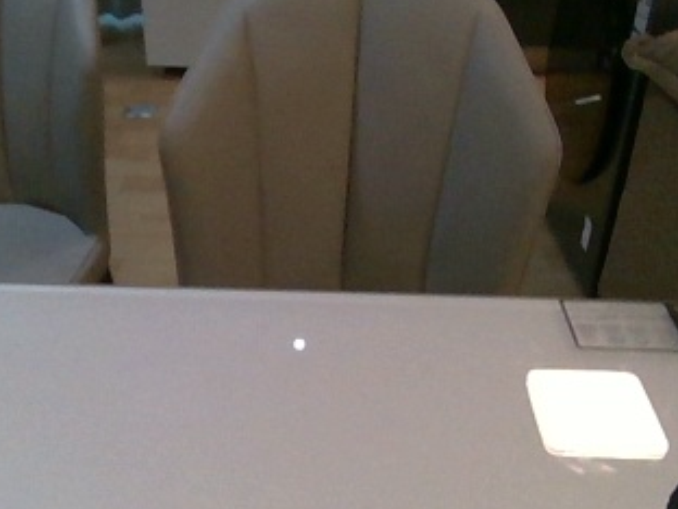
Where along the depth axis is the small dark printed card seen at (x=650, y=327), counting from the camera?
81.5 centimetres.
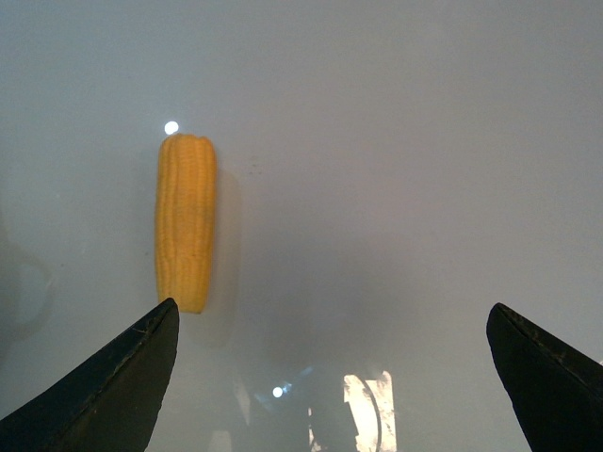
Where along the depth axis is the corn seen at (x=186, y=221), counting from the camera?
30.3 centimetres.
